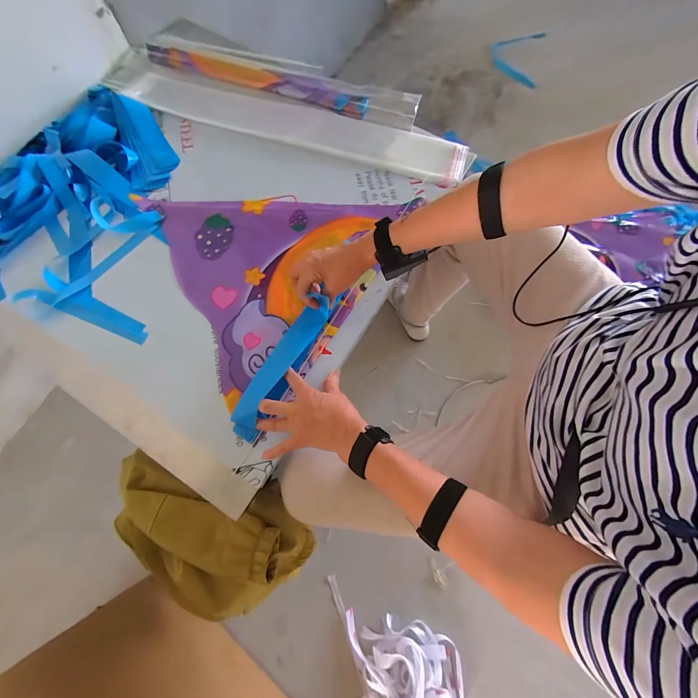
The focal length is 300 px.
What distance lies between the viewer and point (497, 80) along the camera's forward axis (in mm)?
1191

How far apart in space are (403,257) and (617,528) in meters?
0.340

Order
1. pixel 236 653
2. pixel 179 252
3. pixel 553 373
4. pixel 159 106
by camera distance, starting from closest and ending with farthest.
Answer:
pixel 553 373
pixel 179 252
pixel 159 106
pixel 236 653

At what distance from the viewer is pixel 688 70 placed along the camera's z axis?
1.162 meters

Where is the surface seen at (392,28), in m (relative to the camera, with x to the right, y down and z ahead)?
(0.177, -1.296, 1.225)

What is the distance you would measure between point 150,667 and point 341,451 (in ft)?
2.205

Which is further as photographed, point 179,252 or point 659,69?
point 659,69

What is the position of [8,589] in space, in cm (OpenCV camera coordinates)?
(-91.9, 64.9, 81.8)

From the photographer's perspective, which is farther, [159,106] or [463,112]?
[463,112]

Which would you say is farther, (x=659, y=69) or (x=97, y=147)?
(x=659, y=69)

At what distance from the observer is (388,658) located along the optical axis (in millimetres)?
724

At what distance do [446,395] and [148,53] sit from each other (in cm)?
111.4

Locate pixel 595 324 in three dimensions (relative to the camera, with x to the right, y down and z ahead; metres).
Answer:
(0.280, -0.028, 0.344)

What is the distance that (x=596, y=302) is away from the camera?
40.7 cm

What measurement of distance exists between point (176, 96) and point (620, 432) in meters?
0.925

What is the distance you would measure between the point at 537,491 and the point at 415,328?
60.2 cm

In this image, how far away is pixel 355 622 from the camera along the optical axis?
76.1 centimetres

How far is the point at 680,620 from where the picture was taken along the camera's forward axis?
0.152 m

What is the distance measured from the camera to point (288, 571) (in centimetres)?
54.8

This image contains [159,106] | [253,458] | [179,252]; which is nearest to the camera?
[253,458]

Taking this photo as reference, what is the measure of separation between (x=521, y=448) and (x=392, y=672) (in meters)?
0.726

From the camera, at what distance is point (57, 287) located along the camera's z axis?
1.755ft

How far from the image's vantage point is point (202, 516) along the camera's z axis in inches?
19.65
